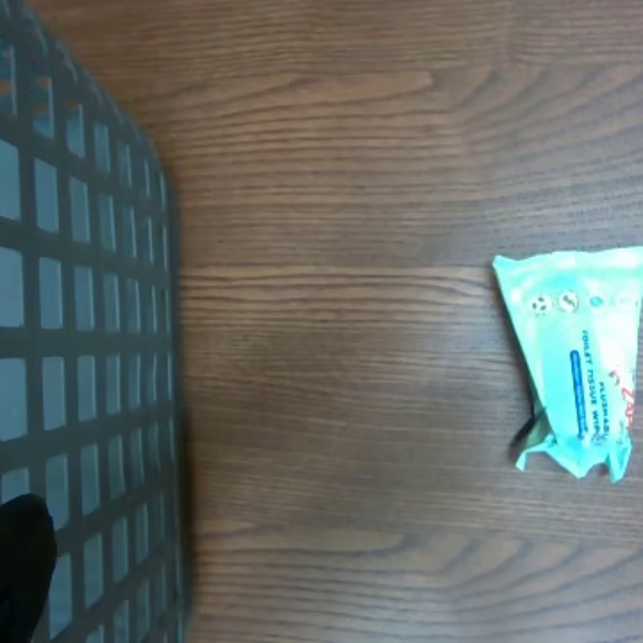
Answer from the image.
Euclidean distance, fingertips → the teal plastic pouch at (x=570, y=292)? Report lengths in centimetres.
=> 26.6 centimeters.
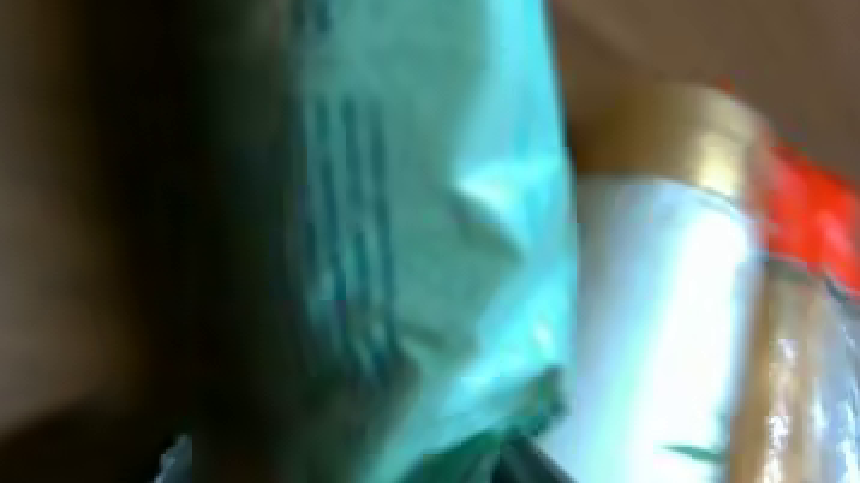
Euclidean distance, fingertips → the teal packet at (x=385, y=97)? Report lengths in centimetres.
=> 4.7 centimeters.
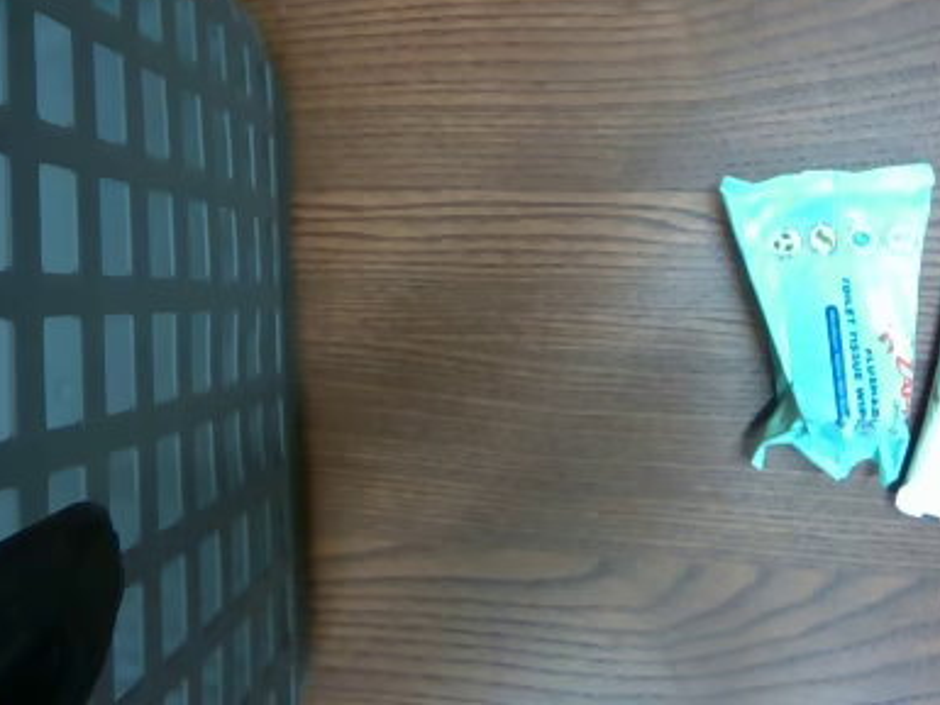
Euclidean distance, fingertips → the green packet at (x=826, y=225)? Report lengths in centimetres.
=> 26.6 centimeters.
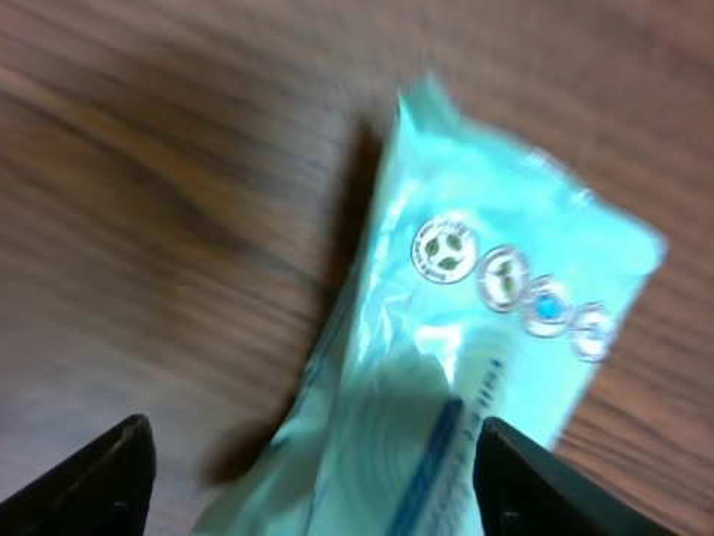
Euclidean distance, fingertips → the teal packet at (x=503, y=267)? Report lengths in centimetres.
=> 5.6 centimeters.
